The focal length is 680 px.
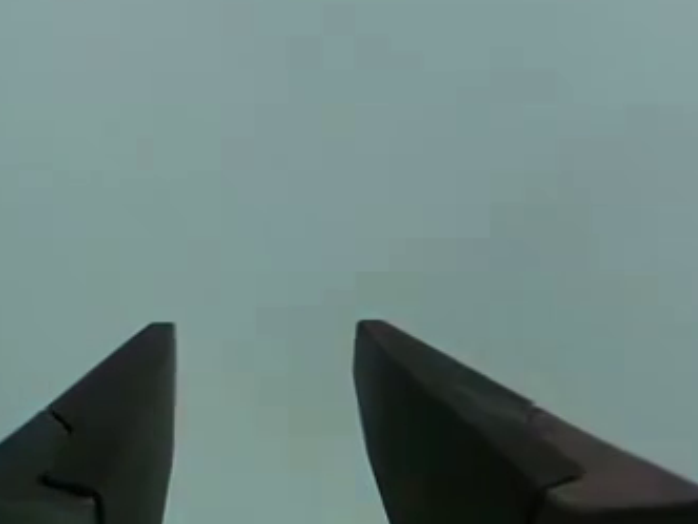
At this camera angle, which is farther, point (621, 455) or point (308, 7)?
point (308, 7)

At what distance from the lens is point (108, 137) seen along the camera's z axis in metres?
0.240

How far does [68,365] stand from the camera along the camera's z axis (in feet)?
0.810

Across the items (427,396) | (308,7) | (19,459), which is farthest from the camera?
(308,7)

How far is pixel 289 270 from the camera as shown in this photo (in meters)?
0.242

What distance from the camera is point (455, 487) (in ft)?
0.258

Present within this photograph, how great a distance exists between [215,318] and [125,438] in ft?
0.596

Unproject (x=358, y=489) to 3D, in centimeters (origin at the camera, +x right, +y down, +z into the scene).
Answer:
(0.2, 8.1, 25.1)

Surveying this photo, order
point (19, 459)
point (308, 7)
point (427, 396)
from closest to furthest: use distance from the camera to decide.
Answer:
1. point (19, 459)
2. point (427, 396)
3. point (308, 7)

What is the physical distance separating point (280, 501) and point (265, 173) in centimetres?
12.0

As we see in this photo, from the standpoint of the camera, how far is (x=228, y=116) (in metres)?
0.234

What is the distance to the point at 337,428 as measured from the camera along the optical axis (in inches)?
9.72

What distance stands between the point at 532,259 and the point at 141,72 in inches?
5.85

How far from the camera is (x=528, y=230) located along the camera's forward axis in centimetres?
23.7

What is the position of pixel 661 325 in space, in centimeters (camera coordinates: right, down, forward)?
(9.7, 2.0, 23.9)

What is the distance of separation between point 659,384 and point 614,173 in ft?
0.228

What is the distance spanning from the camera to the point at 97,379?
0.077m

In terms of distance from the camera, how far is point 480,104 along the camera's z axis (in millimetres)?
229

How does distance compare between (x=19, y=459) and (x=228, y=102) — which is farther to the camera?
(x=228, y=102)

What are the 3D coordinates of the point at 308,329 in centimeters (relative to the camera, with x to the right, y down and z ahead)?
(-1.5, 2.4, 24.3)

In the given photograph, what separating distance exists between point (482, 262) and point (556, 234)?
0.080ft

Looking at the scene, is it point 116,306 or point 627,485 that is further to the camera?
point 116,306

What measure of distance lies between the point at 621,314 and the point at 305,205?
0.108 meters
